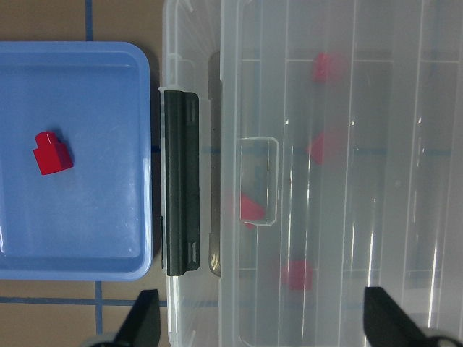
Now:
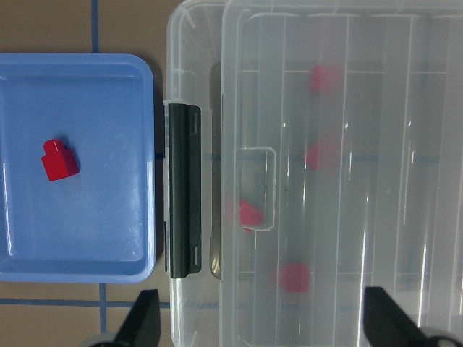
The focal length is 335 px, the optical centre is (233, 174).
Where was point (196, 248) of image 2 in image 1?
[194, 244]
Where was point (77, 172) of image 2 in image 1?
[71, 166]
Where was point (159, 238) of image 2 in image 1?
[156, 234]
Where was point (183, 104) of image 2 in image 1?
[180, 91]
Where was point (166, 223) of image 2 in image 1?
[163, 217]
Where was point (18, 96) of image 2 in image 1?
[9, 87]
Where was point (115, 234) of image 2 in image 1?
[111, 230]
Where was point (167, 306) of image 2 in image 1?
[164, 305]
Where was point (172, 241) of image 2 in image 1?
[169, 237]
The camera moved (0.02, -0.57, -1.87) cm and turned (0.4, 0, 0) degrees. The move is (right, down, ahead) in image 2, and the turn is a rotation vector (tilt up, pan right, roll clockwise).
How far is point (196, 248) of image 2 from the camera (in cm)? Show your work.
In image 1: (194, 244)
Lens distortion: small
Corrected for the turn = (194, 244) rotated by (-0.4, 0, 0) degrees = (194, 246)
Shift in x = 194 - 196 = -2 px, too small to triangulate
Depth: about 35.3 cm
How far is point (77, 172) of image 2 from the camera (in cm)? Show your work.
In image 1: (71, 166)
Lens distortion: small
Corrected for the turn = (71, 166) rotated by (-0.4, 0, 0) degrees = (71, 168)
Shift in x = 71 - 77 = -6 px, too small to triangulate
Depth: about 50.8 cm
